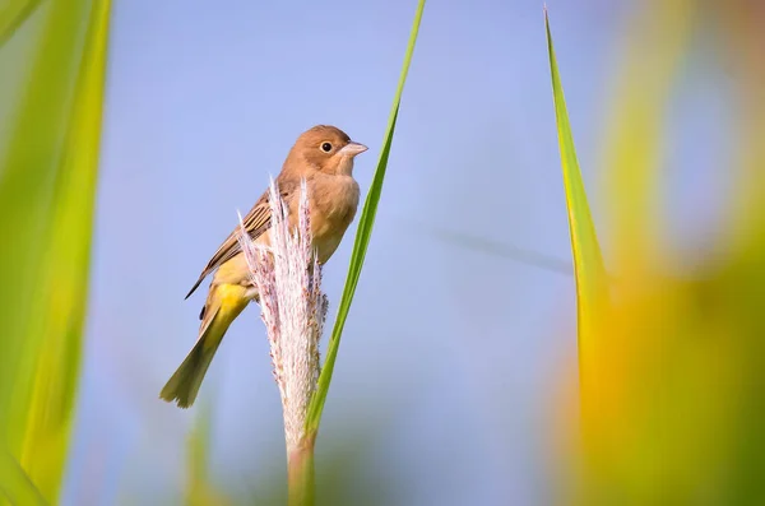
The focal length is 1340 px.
1. What is the depth value of the small brown bird at (231, 263)? No need to be exact. Answer in a sentence.
From where the picture was taken, the small brown bird at (231, 263) is about 641mm away.
2. How far is the surface at (643, 301) from where the picture was taken? No need to be exact. Answer in a sentence.
Along the camera's viewing axis, the surface at (643, 301) is 280mm out.
3. How far is the surface at (678, 333) from me, looking through this camera? No need to be exact. Answer in a sentence.
The surface at (678, 333) is at a depth of 273mm.
